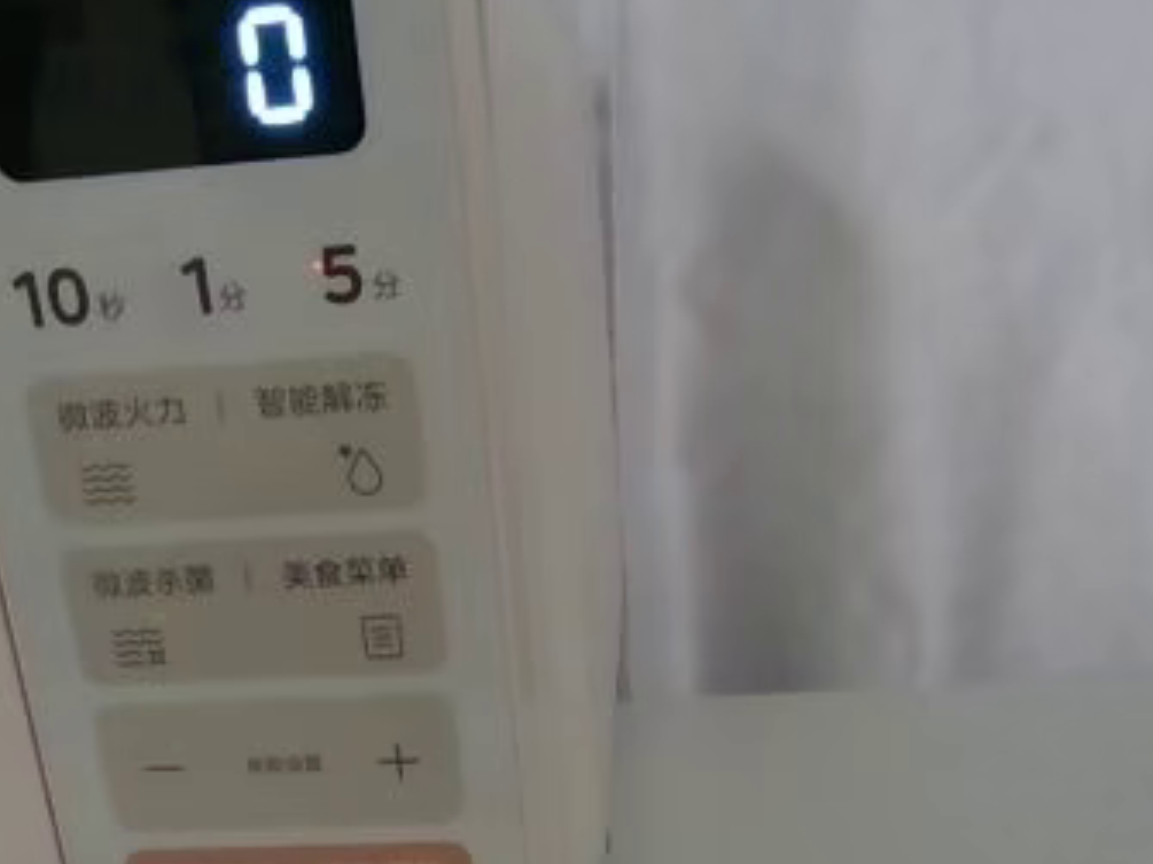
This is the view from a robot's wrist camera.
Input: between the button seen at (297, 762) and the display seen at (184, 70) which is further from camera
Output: the button
